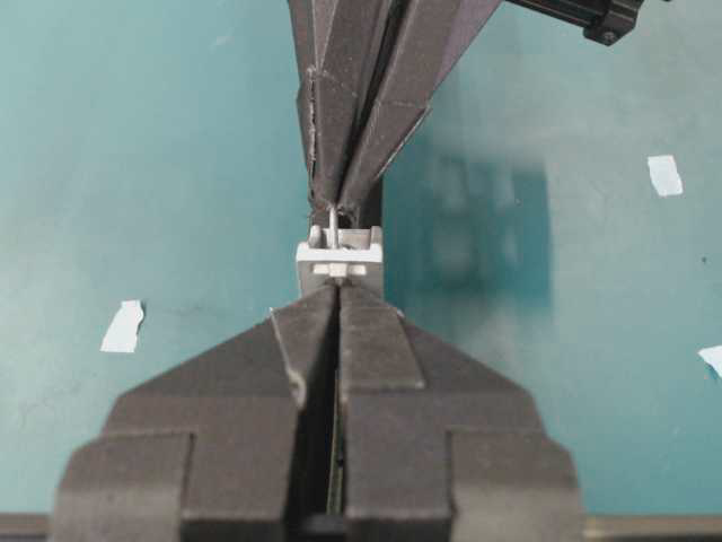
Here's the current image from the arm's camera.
the fitting at (340, 255) distance to camera: 174 mm.
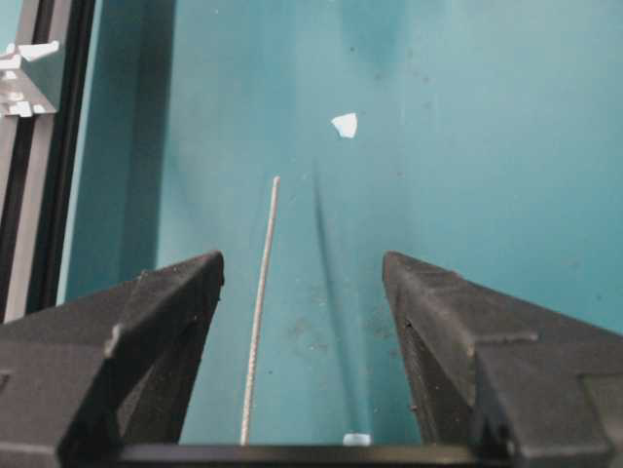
the spot at (444, 174) distance to camera: 242 mm.
